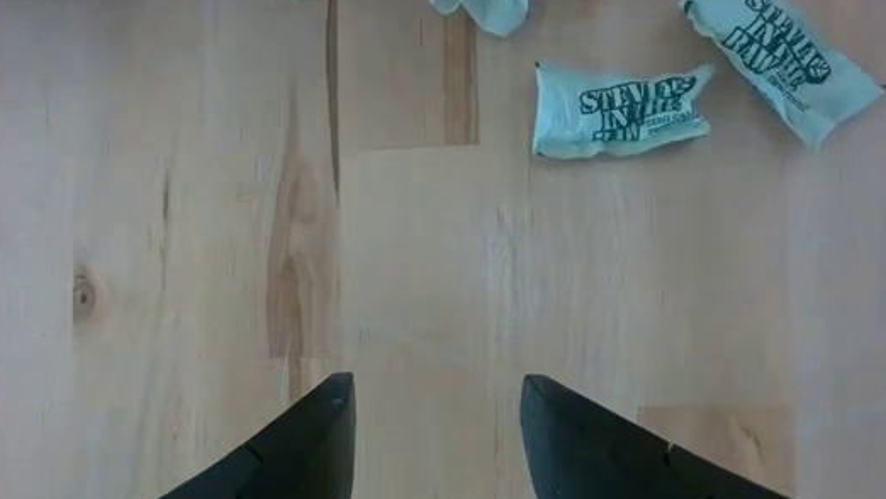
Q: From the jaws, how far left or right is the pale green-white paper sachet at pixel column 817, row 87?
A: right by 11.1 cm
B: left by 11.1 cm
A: A
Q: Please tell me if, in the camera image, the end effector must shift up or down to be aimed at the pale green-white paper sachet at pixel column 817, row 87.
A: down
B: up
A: B
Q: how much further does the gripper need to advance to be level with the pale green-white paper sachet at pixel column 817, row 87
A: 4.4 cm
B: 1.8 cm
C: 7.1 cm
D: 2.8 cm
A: C
